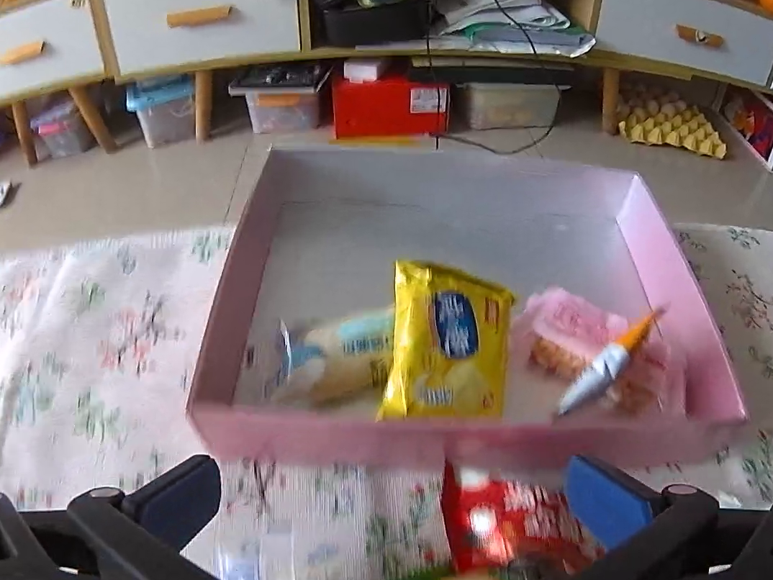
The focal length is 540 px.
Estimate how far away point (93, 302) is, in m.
0.294
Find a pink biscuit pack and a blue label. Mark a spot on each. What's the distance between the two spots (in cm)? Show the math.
Pink biscuit pack: pixel (559, 334), depth: about 25.8 cm
Blue label: pixel (455, 321), depth: about 24.4 cm
Gap across the image: about 5.5 cm
Depth gap = 25.8 - 24.4 = 1.4 cm
Distance = sqrt(gap across the image^2 + depth gap^2) = sqrt(5.5^2 + 1.4^2) = 5.7 cm
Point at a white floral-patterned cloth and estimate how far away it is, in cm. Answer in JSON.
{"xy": [35, 376], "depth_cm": 25.9}
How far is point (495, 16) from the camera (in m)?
0.831
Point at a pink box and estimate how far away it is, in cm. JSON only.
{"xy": [331, 216], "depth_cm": 34.4}
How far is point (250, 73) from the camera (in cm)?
92.4
